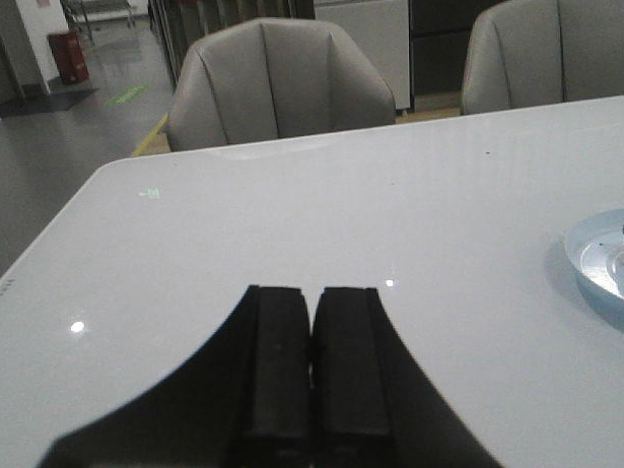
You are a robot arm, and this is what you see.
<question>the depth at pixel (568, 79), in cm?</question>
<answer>About 104.7cm from the camera.</answer>
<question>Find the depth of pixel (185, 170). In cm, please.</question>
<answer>The depth is 80.8cm.</answer>
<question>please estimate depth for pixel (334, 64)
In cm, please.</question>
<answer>109.9cm from the camera.</answer>
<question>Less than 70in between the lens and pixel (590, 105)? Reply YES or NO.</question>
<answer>YES</answer>
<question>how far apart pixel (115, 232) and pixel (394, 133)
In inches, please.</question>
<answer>It comes to 18.9in.</answer>
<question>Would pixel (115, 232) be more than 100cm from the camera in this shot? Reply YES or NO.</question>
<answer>NO</answer>
